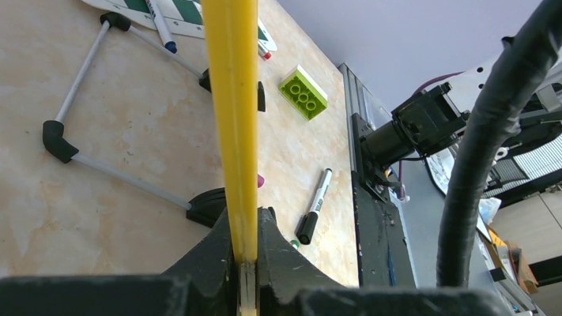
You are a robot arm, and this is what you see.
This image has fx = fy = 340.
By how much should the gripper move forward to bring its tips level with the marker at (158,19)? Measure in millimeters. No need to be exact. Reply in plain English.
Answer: Only counting the approach direction, the marker at (158,19) is forward of the fingertip plane by 239 mm.
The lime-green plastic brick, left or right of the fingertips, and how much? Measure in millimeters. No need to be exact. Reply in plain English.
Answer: The side-to-side move that centers the gripper on the lime-green plastic brick is 73 mm right.
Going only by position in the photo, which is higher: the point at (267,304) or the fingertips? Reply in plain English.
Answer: In the photo, the fingertips appear higher than the point at (267,304).
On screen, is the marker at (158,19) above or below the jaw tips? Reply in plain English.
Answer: In the shot, the marker at (158,19) is above the jaw tips.
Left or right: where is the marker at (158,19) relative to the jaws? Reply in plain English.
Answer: Compared with the jaws, the marker at (158,19) is off to the left.
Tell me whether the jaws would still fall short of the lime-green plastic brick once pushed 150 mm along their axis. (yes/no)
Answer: yes
